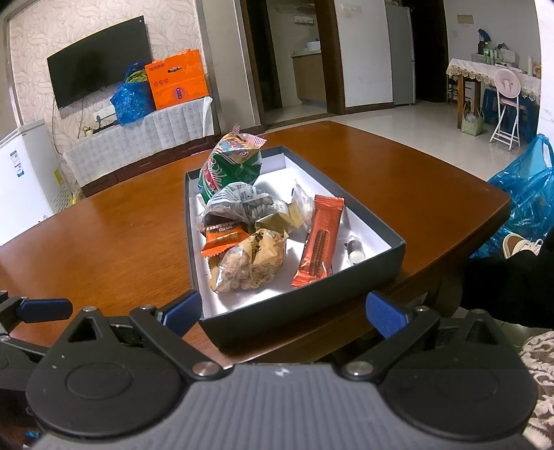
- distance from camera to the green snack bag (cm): 31.3
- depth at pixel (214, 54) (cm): 190.6
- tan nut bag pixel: (252, 263)
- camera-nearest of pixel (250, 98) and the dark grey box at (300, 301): dark grey box at (300, 301)
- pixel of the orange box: (177, 83)
